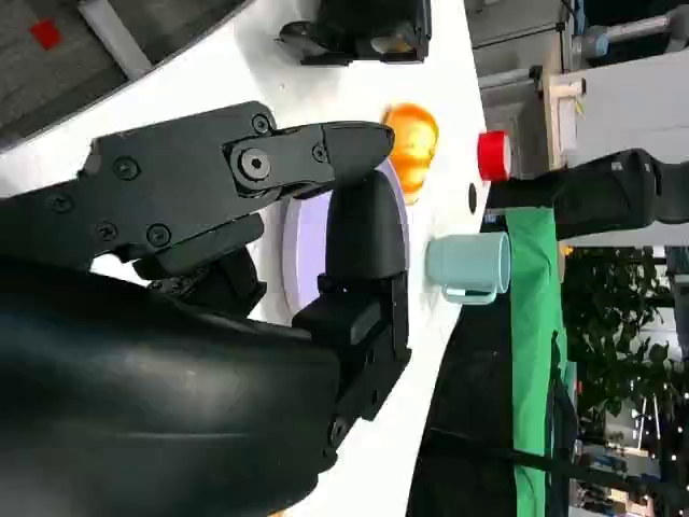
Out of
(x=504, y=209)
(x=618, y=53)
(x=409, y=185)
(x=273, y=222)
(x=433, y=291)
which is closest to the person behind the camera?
(x=273, y=222)

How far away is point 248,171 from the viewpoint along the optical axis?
81mm

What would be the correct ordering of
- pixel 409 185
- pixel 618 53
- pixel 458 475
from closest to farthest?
pixel 409 185 < pixel 458 475 < pixel 618 53

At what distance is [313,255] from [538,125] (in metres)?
1.98

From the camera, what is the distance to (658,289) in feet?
12.82

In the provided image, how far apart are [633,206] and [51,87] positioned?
1535 mm

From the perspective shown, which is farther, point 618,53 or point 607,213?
point 618,53

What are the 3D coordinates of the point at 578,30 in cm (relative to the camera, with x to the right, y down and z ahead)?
(106.9, -106.1, 190.9)

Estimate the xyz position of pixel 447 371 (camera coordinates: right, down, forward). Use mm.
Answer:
(229, 243, 941)

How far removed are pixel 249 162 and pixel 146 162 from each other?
18mm

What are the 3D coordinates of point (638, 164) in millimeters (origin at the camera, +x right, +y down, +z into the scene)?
(899, -300, 1276)

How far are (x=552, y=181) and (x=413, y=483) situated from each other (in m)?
1.07

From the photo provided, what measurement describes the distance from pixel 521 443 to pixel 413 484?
22.4cm

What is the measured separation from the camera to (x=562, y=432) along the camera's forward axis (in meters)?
1.16

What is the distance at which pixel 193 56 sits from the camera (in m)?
0.23

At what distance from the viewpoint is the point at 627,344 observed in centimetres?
380.6

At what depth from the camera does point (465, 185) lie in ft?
2.39

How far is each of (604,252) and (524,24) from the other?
2727 millimetres

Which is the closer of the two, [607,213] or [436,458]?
[436,458]

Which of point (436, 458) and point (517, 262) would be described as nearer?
point (436, 458)

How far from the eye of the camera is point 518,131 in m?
2.01

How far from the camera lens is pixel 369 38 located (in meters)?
0.28

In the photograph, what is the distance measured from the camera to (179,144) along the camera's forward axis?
0.07 meters
